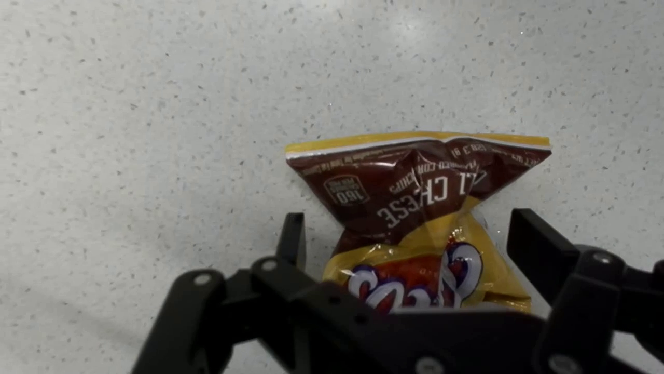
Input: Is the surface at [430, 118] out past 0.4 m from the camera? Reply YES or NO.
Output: NO
